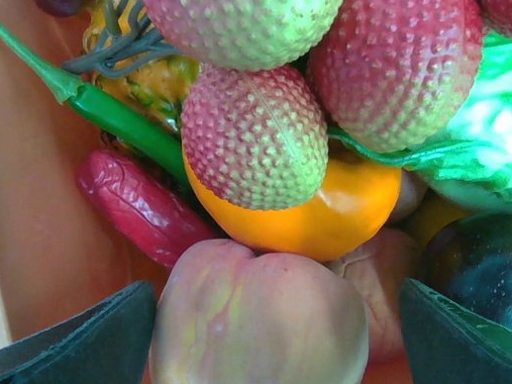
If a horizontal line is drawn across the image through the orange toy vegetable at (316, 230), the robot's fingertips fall below it.
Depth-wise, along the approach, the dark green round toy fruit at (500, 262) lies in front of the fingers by 0.6 centimeters.
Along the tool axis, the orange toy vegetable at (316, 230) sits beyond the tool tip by 0.9 centimeters.
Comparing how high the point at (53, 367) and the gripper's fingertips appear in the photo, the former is lower.
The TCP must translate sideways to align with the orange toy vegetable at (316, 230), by 1.3 centimeters right.
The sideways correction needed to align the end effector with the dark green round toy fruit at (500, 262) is 7.9 centimeters right.
